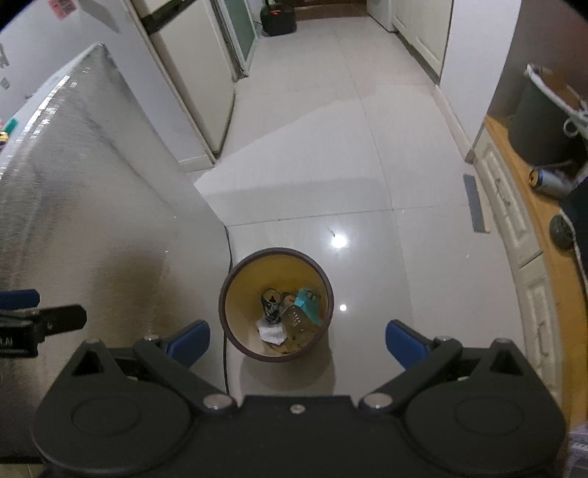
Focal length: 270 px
I'd like to know the distance between the surface at [424, 183] and the surface at [229, 303].
about 78.8 cm
I'd like to know the distance between the surface at [280, 36] and the surface at [349, 271].
about 189.4 cm
I'd like to know the distance between the surface at [501, 78] and the surface at [104, 176].
about 105.8 cm
What distance separates the surface at [349, 271] from the camera?
about 83.3 cm
